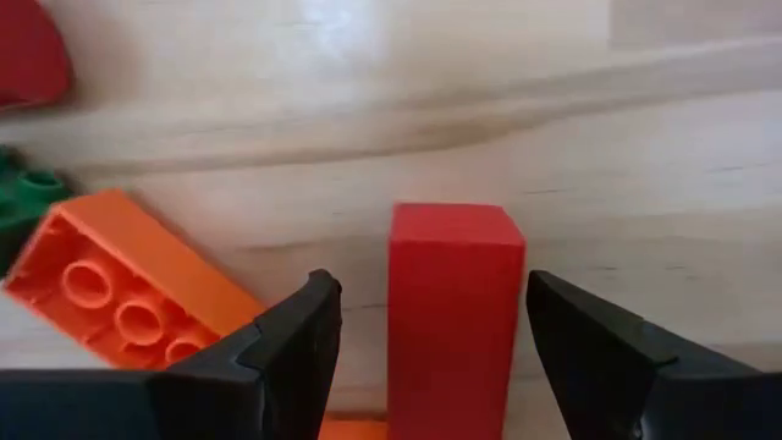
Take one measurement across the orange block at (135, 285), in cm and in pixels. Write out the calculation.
Actual size ≈ 3.6 cm
Edge pixels: (86, 347), (175, 236)
Apparent size = √((175 − 86)² + (347 − 236)²) = 142 px
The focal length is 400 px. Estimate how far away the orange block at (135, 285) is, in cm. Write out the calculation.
Depth = focal length × actual size ÷ apparent size = 400 × 3.6 ÷ 142 = 10.1 cm
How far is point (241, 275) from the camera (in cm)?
12.4
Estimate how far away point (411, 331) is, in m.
0.090
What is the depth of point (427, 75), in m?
0.102
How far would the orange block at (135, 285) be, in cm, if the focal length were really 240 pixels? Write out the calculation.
Depth = focal length × actual size ÷ apparent size = 240 × 3.6 ÷ 142 = 6.1 cm
